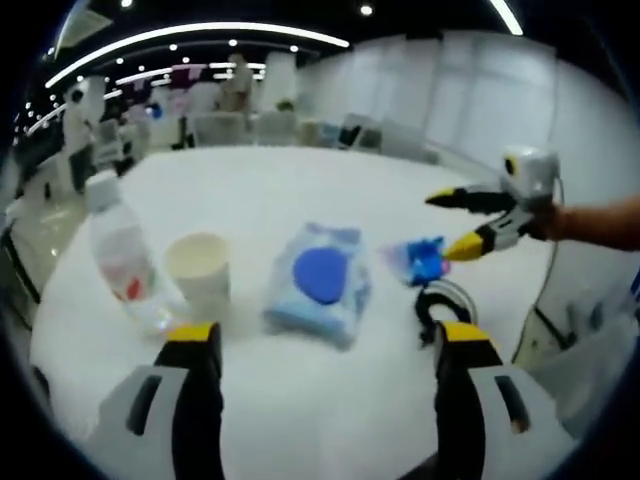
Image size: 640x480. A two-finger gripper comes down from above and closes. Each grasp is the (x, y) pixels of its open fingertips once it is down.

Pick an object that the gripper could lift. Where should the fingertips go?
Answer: [[165, 284], [238, 263]]

